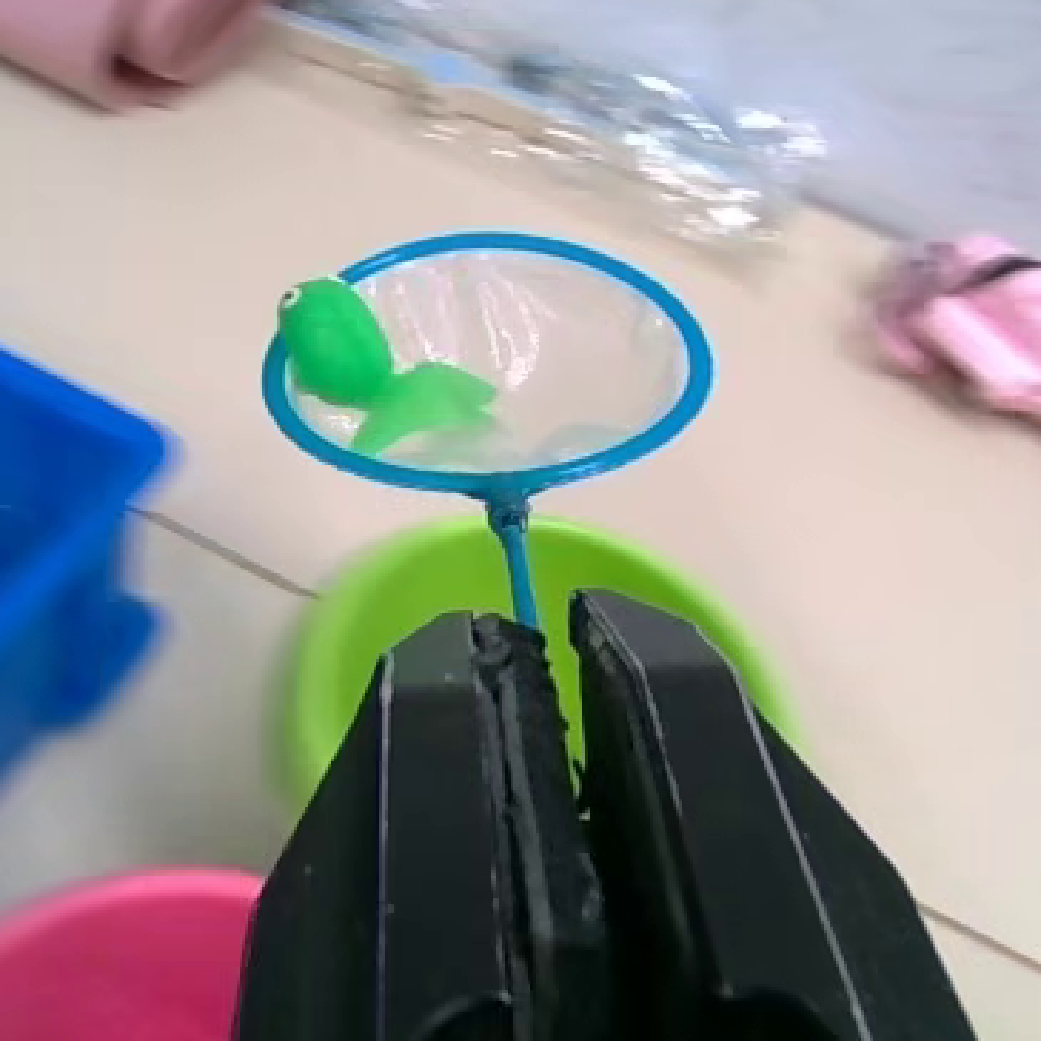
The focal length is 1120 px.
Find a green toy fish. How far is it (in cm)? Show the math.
Position in the image: (332, 329)
Opposite edges: (277, 315), (436, 426)
Size in pixels = sqrt((436 - 277)^2 + (426 - 315)^2) = 194 px
Real size: about 3.3 cm
Depth = focal length * real size / size in pixels = 1120 * 3.3 / 194 = 19.1 cm
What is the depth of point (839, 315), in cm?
58.3
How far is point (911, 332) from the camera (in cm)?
56.4
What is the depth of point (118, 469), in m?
0.26
